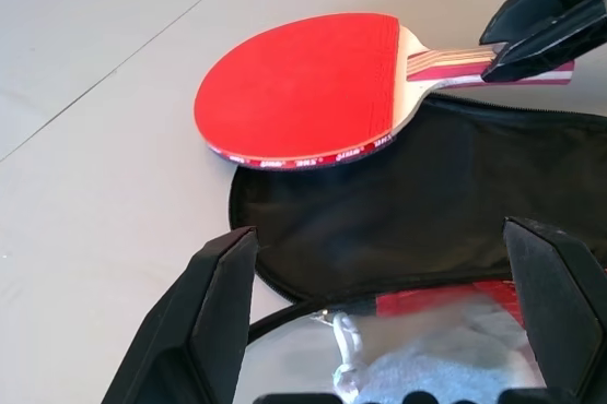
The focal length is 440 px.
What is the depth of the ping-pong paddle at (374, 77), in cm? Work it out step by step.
Physical span ≈ 21.4 cm
Endpoints: (197, 122), (490, 49)
Span in the image = √((490 − 197)² + (122 − 49)²) = 302 px
Depth = focal length × physical span ÷ span in the image = 440 × 21.4 ÷ 302 = 31.2 cm
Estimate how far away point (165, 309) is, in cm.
8.6
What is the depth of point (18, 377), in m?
0.251
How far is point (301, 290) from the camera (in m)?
0.259
